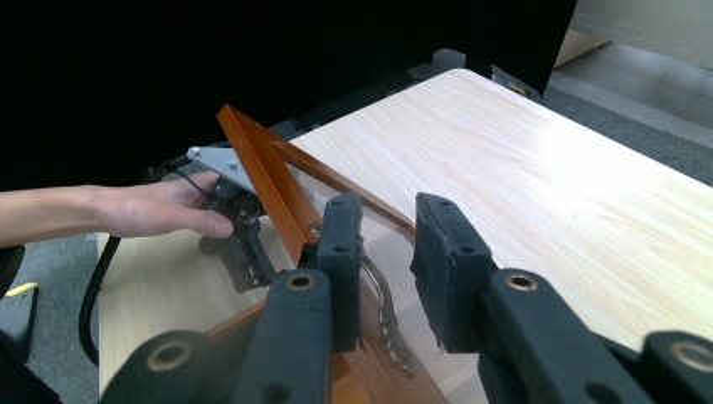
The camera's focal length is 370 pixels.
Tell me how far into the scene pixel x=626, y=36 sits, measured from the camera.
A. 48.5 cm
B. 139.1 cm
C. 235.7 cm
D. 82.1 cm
B
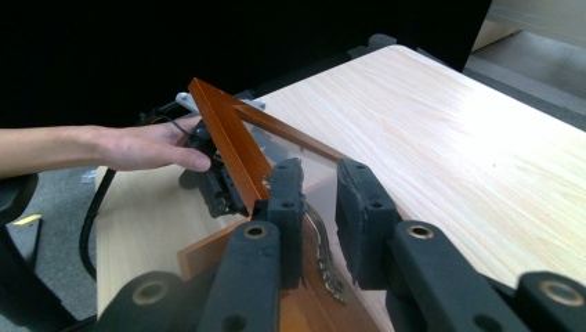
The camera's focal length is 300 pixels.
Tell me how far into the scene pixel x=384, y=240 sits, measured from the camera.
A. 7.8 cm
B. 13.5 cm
A
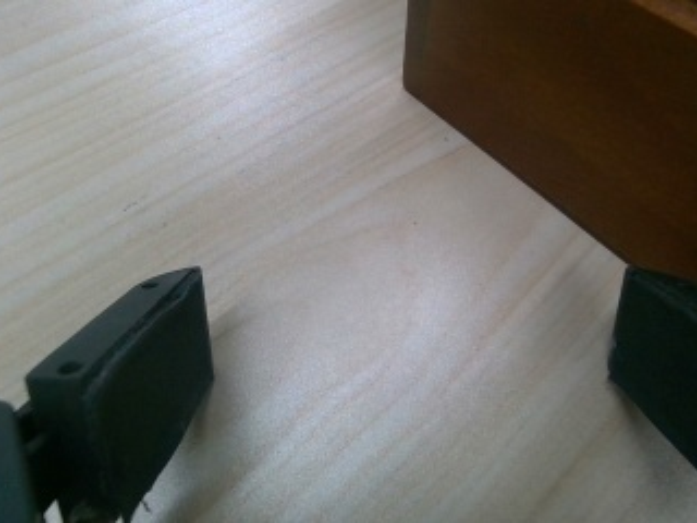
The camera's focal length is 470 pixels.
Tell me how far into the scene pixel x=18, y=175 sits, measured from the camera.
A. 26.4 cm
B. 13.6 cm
B
